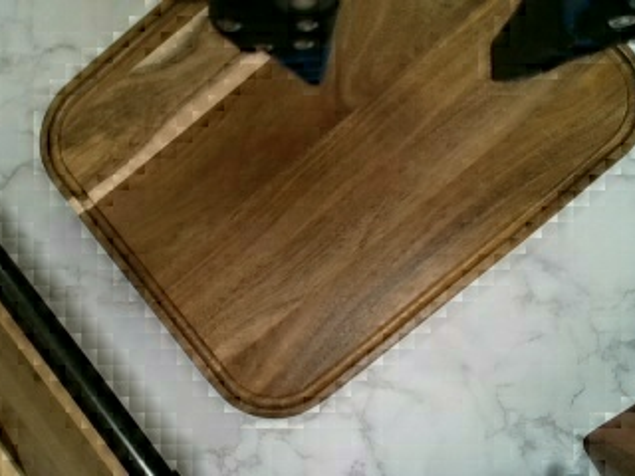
How far is the point at (183,131) from me, looking through this camera (cm)? -> 46.2 centimetres.
How far into the scene is the point at (233,318), counting from the camera (cm)? -> 44.8 centimetres.
Point to a brown board, then give the depth in cm. -> (336,217), 45.2 centimetres
